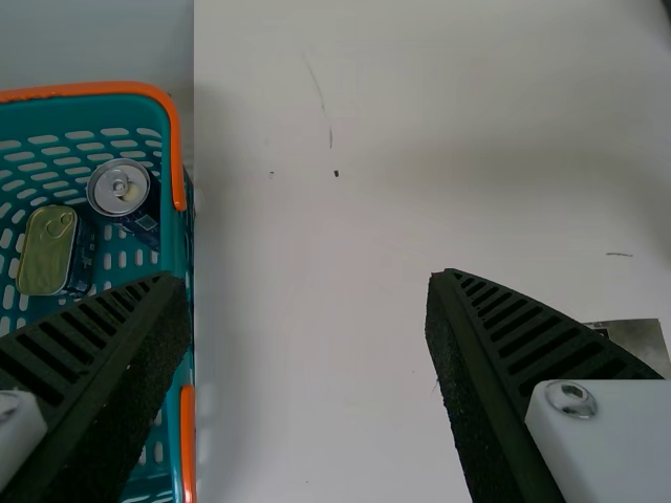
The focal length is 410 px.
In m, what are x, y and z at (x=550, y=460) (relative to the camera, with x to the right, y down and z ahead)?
(0.033, 0.033, 0.062)

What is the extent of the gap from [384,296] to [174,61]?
40.0 cm

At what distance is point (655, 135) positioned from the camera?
38.3 cm

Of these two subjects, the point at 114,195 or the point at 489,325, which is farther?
the point at 114,195

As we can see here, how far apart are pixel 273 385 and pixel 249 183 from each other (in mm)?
173

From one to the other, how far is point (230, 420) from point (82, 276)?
26.9 cm

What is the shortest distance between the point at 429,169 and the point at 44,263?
41.4 cm

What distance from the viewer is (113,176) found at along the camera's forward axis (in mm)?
352

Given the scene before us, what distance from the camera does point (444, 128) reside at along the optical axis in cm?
38.3

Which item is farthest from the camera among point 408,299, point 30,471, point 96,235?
point 96,235

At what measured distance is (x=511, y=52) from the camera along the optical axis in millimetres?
406

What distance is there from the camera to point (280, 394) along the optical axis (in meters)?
0.319

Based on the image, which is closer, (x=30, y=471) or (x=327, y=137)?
(x=30, y=471)

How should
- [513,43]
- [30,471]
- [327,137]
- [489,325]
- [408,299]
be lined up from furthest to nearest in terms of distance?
1. [513,43]
2. [327,137]
3. [408,299]
4. [489,325]
5. [30,471]

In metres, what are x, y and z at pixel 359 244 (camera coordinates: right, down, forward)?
(0.020, 0.000, 0.352)

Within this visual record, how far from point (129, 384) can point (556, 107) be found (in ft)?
1.412

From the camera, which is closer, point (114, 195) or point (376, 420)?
point (376, 420)

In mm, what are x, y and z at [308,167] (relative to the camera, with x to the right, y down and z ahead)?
(-24, -71, 371)

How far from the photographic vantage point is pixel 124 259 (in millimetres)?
488

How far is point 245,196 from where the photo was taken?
0.363 metres

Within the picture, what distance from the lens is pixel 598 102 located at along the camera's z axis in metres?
0.392

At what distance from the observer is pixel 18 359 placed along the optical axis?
77mm

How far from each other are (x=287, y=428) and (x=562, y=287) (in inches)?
9.97
